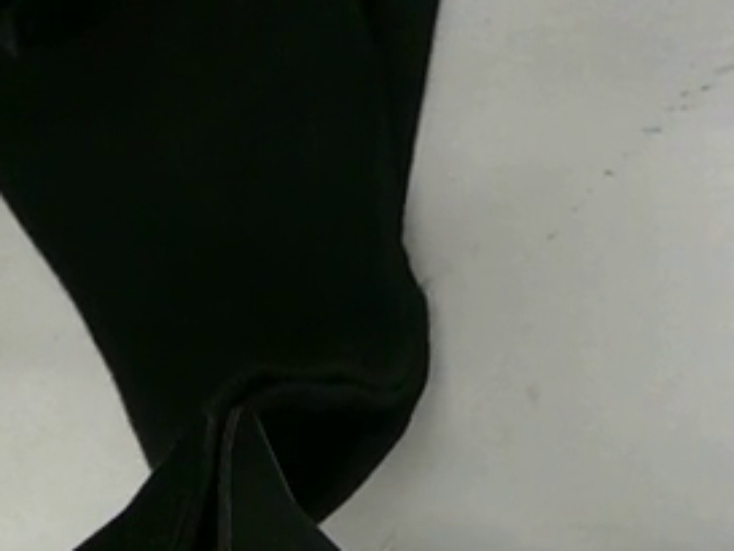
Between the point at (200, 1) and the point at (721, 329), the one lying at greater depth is the point at (200, 1).
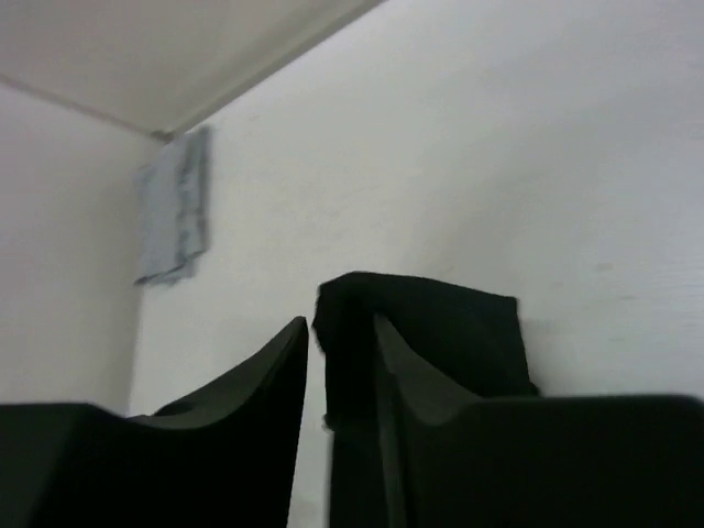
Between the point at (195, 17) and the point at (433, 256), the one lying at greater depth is the point at (195, 17).
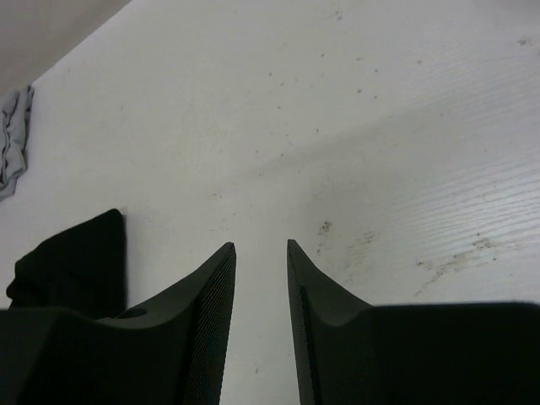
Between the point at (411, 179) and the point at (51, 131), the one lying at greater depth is the point at (51, 131).
